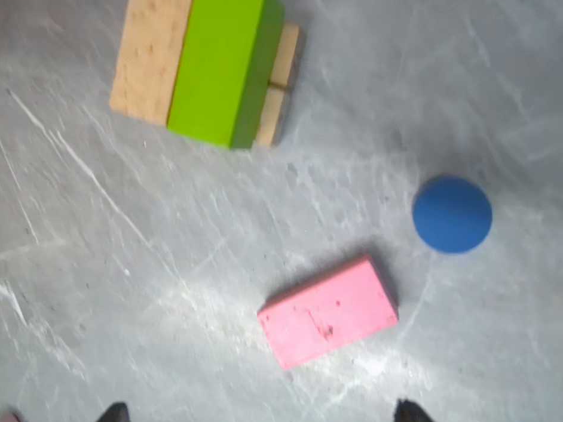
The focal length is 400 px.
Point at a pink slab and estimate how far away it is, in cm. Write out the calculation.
Pixel: (330, 313)
Endpoints: (268, 341), (383, 288)
Apparent span = √((383 − 268)² + (341 − 288)²) = 127 px
Real span ≈ 5.9 cm
Distance = focal length × real span / apparent span = 400 × 5.9 / 127 = 18.6 cm
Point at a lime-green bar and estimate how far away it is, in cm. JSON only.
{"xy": [238, 9], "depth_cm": 15.4}
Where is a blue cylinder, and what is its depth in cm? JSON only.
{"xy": [453, 206], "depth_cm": 16.4}
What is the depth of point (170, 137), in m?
0.216
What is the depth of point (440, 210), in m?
0.166
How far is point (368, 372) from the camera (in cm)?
19.6
